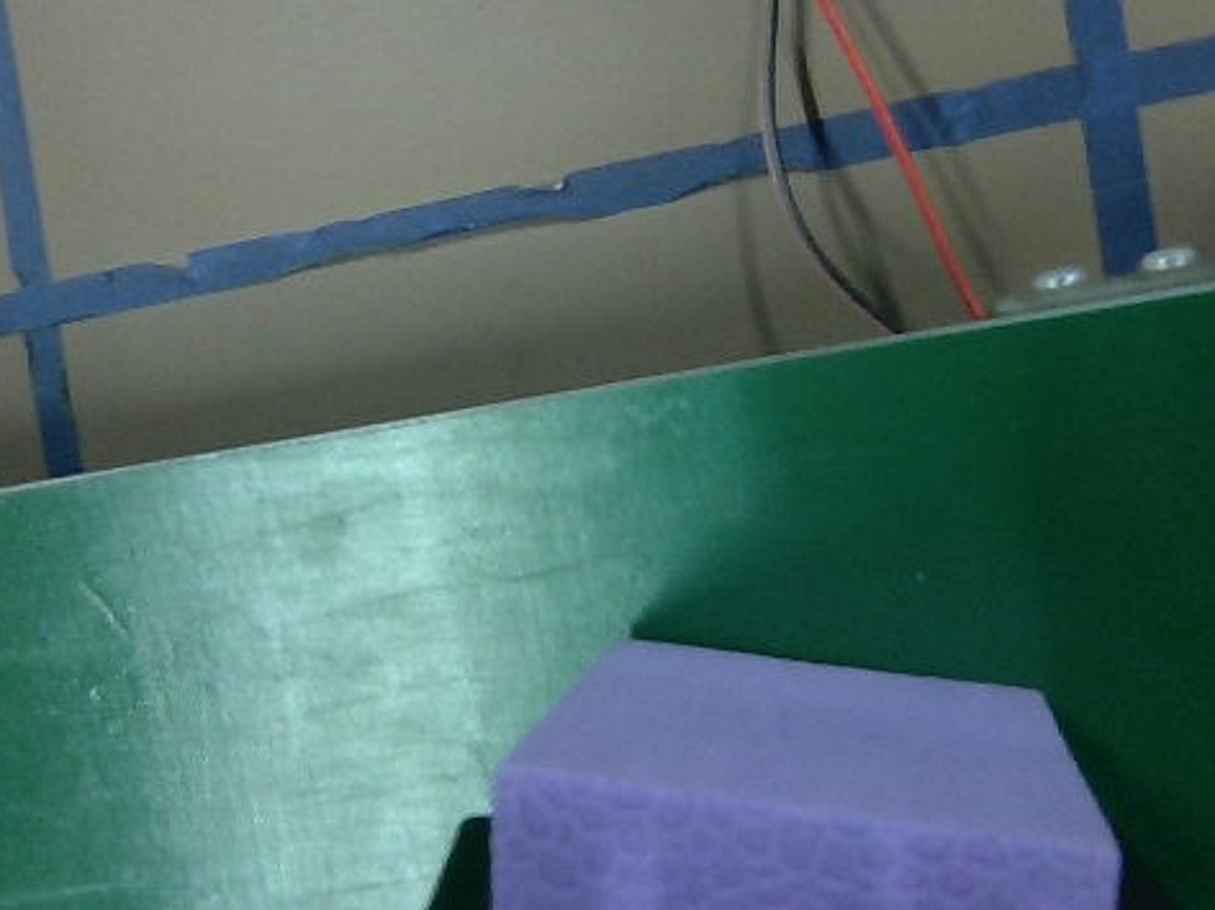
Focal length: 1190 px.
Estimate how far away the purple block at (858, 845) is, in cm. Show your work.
Real size ≈ 6.3 cm
Edges: (491, 845), (1118, 845)
Size in pixels = 1118 - 491 = 627 px
Distance from the camera = focal length · real size / size in pixels = 1190 · 6.3 / 627 = 12.0 cm
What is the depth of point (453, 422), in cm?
17.4
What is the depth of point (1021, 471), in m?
0.16
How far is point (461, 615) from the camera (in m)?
0.18
